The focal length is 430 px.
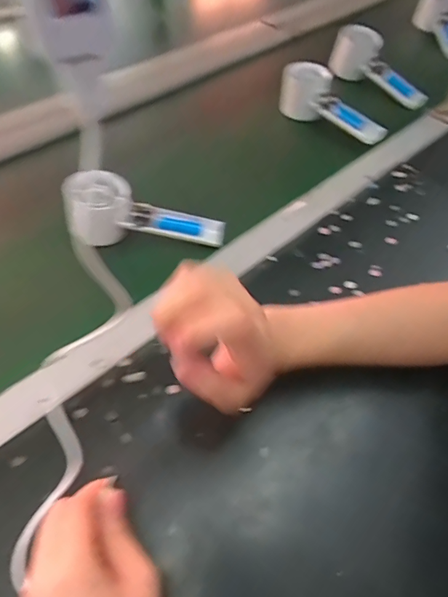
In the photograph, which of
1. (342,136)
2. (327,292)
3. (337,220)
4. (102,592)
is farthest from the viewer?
(342,136)

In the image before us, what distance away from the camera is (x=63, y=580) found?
229mm

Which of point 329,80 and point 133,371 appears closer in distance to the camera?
point 133,371

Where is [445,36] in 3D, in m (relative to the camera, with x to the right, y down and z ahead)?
(0.369, -0.436, 0.711)

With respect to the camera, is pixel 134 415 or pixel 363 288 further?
pixel 363 288

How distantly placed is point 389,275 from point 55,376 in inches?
13.10

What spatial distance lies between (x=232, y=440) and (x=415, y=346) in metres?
0.165

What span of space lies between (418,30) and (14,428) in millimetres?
937

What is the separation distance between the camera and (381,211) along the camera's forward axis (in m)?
0.492

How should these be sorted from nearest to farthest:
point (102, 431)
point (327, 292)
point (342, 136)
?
1. point (102, 431)
2. point (327, 292)
3. point (342, 136)

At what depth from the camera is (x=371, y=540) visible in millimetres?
317

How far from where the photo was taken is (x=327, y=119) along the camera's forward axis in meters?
0.570

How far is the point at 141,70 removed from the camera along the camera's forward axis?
2.958 feet

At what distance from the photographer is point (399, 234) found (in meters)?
0.479

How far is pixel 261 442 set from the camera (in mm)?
338

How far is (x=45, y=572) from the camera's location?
232mm

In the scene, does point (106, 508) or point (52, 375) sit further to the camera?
point (52, 375)

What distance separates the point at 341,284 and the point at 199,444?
21.0cm

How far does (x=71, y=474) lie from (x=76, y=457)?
11 millimetres

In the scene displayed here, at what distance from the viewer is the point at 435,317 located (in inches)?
13.37

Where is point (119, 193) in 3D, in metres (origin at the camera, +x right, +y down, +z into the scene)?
(-0.107, -0.107, 0.435)

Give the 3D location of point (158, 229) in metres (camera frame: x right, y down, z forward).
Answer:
(-0.068, -0.071, 0.442)

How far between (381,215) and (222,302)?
1.081 feet
